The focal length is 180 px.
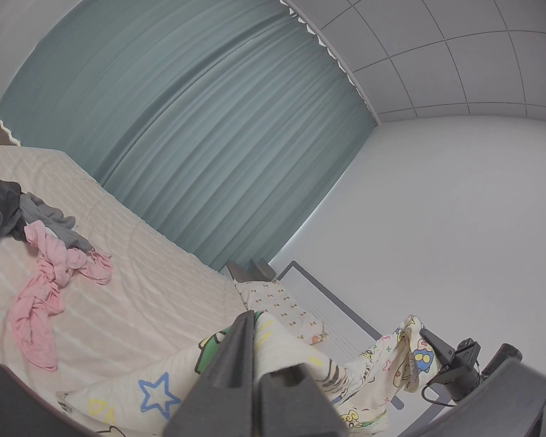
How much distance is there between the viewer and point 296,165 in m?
1.768

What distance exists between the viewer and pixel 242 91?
1377 millimetres

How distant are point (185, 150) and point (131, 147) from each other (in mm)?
439

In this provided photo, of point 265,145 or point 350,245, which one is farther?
point 265,145

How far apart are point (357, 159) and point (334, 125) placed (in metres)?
0.478

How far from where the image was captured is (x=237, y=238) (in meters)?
1.717

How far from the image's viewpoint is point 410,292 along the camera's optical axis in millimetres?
861

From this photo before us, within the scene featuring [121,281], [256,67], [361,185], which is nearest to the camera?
[121,281]

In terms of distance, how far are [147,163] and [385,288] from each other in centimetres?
186.9

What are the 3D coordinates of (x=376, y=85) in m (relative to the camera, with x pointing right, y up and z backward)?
(1.205, 1.487, -1.678)

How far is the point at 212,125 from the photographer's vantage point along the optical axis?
1.355 meters

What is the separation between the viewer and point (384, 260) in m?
1.103

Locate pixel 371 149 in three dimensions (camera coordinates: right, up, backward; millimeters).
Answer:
(1137, 779, -1932)

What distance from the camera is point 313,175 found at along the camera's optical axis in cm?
187.9

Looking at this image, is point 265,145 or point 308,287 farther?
point 265,145

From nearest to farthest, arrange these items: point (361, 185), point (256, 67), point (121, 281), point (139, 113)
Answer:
1. point (121, 281)
2. point (139, 113)
3. point (256, 67)
4. point (361, 185)

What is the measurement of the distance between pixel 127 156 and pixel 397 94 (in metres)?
2.689

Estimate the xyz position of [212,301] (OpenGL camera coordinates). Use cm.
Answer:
(-32.2, -45.5, -92.2)

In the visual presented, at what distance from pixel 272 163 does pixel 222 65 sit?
38.80 inches

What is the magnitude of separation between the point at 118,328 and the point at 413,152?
225.0cm

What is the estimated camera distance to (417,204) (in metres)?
1.155

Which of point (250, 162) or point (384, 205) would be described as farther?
point (250, 162)

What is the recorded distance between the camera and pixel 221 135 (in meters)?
1.406
